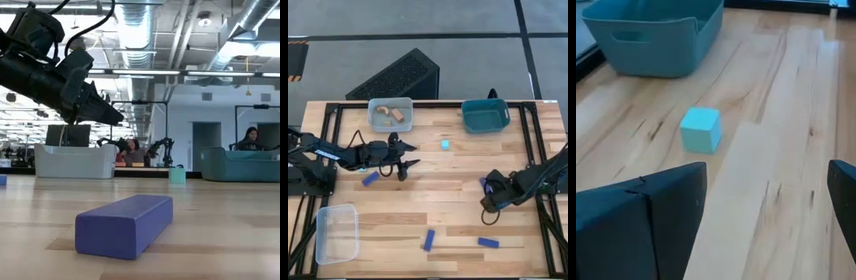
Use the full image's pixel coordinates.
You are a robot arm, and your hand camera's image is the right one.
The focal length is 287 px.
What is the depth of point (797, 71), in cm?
37.1
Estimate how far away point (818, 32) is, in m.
0.456
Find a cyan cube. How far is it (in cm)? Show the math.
Location: (700, 128)
Edges: (700, 106), (700, 152)
Size in the image = 152 - 106 = 46 px
Physical size: about 4.3 cm
Distance from the camera = focal length * physical size / size in the image = 287 * 4.3 / 46 = 26.8 cm
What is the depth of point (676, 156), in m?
0.266
